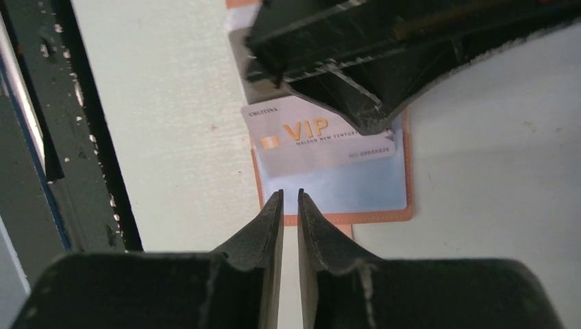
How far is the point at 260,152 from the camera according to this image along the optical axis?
20.2 centimetres

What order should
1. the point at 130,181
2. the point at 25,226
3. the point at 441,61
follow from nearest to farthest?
the point at 441,61 → the point at 130,181 → the point at 25,226

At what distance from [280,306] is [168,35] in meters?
0.218

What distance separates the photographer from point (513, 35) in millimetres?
78

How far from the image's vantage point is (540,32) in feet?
0.243

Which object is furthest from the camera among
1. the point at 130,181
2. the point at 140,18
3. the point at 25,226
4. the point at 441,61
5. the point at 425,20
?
the point at 25,226

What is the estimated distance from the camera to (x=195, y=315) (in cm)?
2.9

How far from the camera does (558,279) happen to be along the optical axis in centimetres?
19.0

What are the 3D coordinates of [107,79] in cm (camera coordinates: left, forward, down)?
(13.7, 21.6, -6.3)

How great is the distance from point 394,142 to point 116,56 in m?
0.203

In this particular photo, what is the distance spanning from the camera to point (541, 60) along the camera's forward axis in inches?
6.39

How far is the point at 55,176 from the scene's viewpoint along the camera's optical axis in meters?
0.244

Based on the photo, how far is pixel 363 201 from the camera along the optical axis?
0.201 meters

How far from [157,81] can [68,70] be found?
0.240 ft

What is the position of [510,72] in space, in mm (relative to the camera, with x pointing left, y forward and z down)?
(-124, 167, -52)

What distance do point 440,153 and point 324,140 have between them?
7.3cm

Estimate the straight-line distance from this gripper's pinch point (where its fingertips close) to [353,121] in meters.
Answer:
0.055

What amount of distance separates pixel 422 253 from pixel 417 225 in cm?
2.1

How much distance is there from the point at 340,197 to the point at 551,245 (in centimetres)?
13.6

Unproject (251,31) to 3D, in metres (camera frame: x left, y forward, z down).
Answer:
(0.013, 0.090, -0.041)

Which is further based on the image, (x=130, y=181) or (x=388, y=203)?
(x=130, y=181)

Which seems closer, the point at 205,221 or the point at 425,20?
the point at 425,20

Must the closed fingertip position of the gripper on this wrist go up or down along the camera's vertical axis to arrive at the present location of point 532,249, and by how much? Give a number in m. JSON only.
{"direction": "down", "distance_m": 0.038}

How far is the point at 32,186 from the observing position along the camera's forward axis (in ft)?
0.817

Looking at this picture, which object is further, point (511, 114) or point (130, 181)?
point (130, 181)

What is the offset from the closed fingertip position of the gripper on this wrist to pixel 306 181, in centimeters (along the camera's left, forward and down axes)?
(-1.1, 5.6, -0.5)

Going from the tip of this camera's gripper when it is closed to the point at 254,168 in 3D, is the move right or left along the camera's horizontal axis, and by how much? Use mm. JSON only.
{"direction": "left", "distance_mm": 26}
